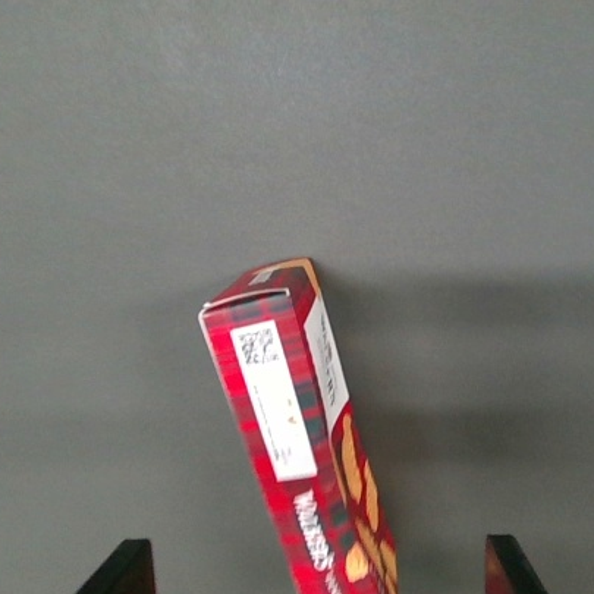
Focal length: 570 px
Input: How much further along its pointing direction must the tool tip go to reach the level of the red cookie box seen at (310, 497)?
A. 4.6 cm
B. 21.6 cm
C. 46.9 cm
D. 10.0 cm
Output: D
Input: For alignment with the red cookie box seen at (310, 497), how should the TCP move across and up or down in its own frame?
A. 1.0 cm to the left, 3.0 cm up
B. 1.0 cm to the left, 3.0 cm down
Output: B
